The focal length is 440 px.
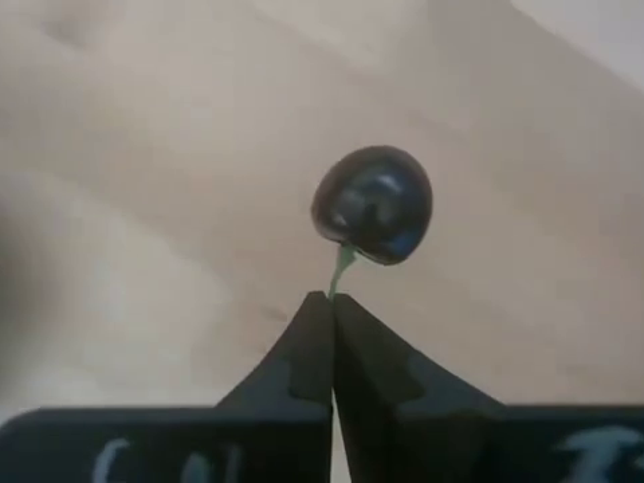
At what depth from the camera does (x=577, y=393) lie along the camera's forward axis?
0.592 ft

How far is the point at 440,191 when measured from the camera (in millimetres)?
168

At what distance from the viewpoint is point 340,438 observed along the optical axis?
18.3 centimetres

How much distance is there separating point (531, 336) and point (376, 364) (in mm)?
130

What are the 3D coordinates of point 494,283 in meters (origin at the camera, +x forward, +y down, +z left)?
(0.174, 0.017, -0.067)

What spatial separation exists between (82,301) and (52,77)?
0.301 ft

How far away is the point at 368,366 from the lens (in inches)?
2.94

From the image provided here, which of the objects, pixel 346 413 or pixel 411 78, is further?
pixel 411 78

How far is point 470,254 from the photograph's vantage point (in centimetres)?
17.2

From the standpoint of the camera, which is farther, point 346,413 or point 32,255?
point 32,255

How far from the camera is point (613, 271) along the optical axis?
0.172 m

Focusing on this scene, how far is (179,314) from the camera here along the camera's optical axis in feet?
0.584

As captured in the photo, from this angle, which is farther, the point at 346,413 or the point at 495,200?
the point at 495,200

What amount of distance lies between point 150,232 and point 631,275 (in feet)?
0.619

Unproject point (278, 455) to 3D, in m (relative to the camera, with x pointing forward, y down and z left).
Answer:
(0.034, 0.017, 0.003)

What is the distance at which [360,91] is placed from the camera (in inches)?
6.42

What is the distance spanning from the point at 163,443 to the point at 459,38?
0.167 metres
